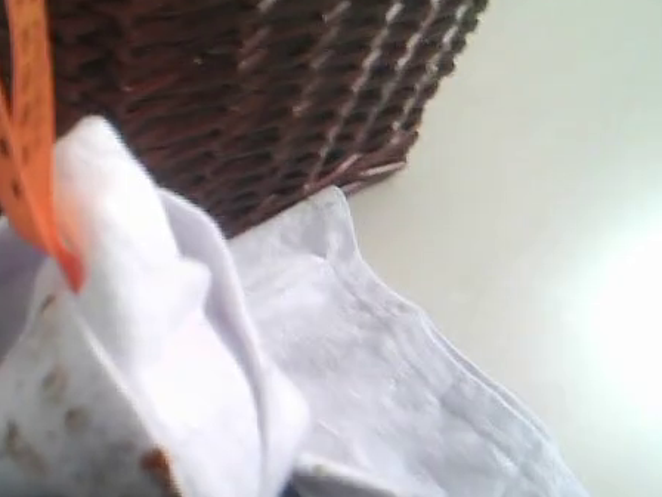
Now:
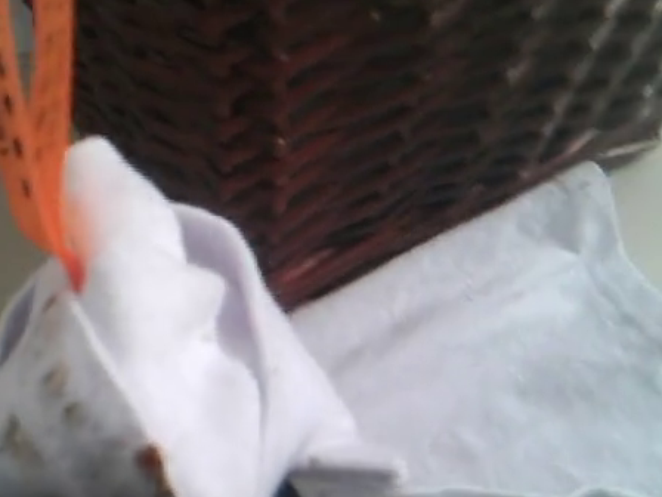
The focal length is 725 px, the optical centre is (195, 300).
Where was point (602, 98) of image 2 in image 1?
[362, 129]
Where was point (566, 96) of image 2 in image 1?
[336, 127]
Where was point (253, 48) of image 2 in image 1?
[101, 79]
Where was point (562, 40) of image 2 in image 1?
[332, 85]
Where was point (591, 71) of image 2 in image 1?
[354, 109]
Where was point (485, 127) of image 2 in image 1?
[277, 150]
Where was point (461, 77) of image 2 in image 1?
[260, 110]
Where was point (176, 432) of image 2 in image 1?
moved
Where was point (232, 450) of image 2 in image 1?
moved
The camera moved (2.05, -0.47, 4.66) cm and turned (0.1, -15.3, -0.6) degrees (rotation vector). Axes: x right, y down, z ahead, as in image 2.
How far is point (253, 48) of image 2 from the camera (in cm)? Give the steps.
Match in image 1: (101, 79)
Lens distortion: small
Corrected for the turn = (101, 79) rotated by (-0.1, 15.3, 0.6) degrees = (298, 80)
Parallax in x = 298 - 253 = 45 px
Pixels from centre = 298 - 195 = 103 px
Depth = (focal length · move right - pixels from centre · move ahead) / parallax = (725 · 2.05 - 103 · 4.66) / 45 = (1486.25 - 479.98) / 45 = 1006.27 / 45 = 22.4 cm
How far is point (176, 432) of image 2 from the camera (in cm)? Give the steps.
Match in image 1: it moved, so can't triangulate
Estimated depth ≈ 8.5 cm
